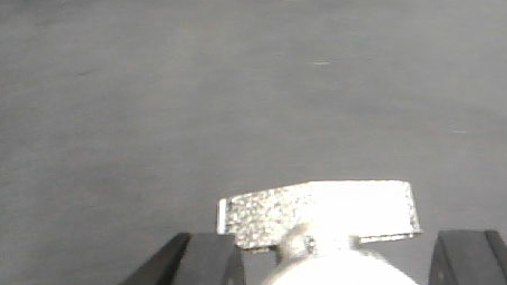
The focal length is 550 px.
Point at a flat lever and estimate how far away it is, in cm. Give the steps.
Location: (320, 212)
Edge pixels: (218, 220), (415, 207)
Apparent span = sqrt((415 - 218)^2 + (220 - 207)^2) = 197 px
True span ≈ 5.5 cm
Depth = focal length * true span / apparent span = 550 * 5.5 / 197 = 15.4 cm
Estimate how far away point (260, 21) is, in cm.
67.3
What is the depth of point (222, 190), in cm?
51.9
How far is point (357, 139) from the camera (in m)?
0.563
